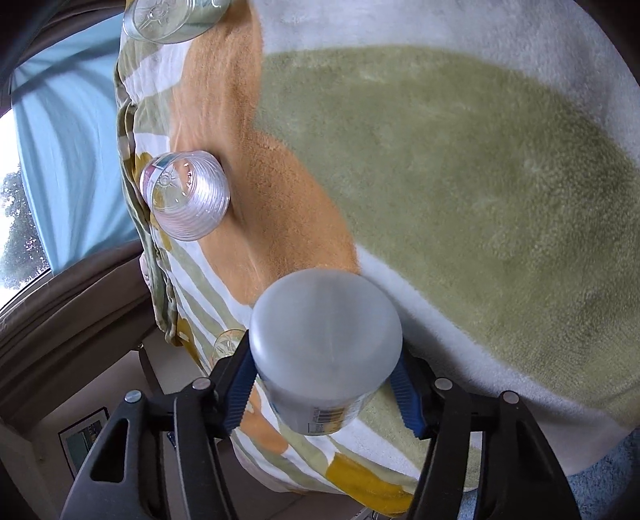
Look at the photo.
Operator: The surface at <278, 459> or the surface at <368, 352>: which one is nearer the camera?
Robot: The surface at <368, 352> is closer to the camera.
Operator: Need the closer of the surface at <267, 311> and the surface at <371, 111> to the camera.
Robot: The surface at <371, 111> is the nearer one.
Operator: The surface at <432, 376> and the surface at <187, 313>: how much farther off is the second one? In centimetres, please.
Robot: 52.0 centimetres.
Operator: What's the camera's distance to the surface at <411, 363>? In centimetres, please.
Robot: Depth: 8.8 centimetres.
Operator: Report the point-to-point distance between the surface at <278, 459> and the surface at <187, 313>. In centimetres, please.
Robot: Roughly 45.3 centimetres in a straight line.
